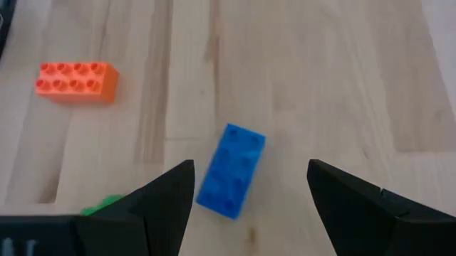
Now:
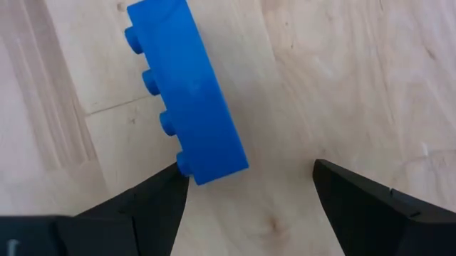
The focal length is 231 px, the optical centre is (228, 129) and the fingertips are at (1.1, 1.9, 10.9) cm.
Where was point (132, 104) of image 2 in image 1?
[196, 140]
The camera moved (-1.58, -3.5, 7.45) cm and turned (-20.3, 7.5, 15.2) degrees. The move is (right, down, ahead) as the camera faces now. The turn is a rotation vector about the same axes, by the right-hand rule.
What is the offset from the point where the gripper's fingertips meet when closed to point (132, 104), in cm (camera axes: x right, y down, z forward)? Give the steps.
In image 1: (196, 140)
Lens distortion: small
With the camera's turn undone = (196, 140) rotated by (20.3, -7.5, -15.2) degrees = (155, 69)
Parallax in y = 69 − 104 = -35 px
Pixels from centre = 69 − 129 = -60 px
Depth = (focal length × move down − pixels from centre × move ahead) ÷ parallax = (231 × (-3.5) − (-60) × 7.45) ÷ (-35) = (-808.5 − (-447)) ÷ (-35) = -361.5 ÷ (-35) = 10.3 cm
Right of the camera = (x − centre x) × depth ÷ focal length = (132 − 228) × 10.3 ÷ 231 = -4.3 cm
Down from the camera = (y − centre y) × depth ÷ focal length = (104 − 129) × 10.3 ÷ 231 = -1.1 cm
From the fingertips = (right, down, depth) − fingertips = (-4.3, -1.1, 10.3) − (1.1, 1.9, 10.9) = (-5.4, -3.0, -0.6) cm
Between the fingers? no
